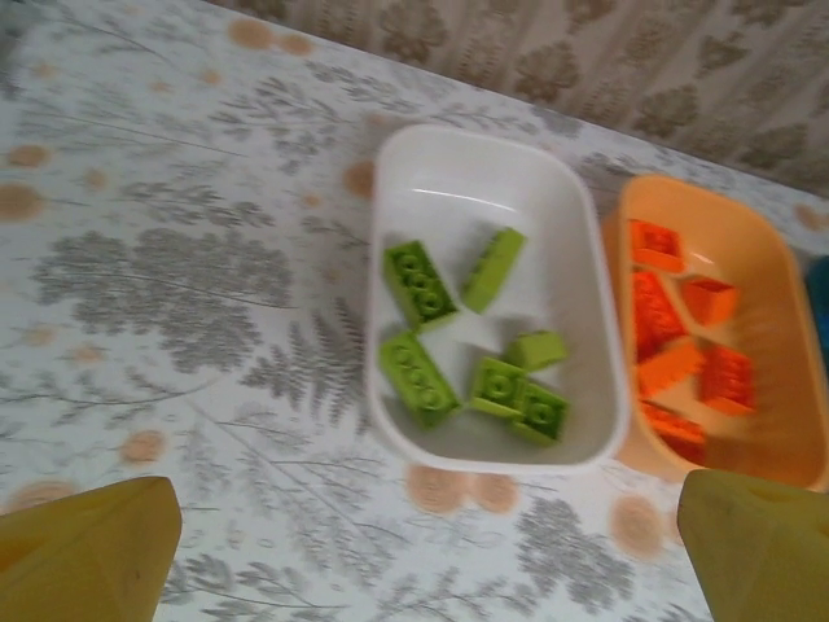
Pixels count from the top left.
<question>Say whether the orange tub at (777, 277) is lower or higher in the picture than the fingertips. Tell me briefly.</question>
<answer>In the picture, the orange tub at (777, 277) appears higher than the fingertips.</answer>
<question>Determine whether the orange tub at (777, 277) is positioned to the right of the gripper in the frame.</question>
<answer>Yes</answer>
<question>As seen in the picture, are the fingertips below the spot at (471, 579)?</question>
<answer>No.</answer>
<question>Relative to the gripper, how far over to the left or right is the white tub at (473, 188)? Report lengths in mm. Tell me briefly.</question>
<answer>41mm right to line up with the white tub at (473, 188).</answer>
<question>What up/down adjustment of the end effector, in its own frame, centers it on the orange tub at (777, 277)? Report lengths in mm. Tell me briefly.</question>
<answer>Move 85mm down.</answer>
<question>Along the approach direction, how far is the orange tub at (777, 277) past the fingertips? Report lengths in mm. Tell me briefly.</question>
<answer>Around 320mm to go.</answer>
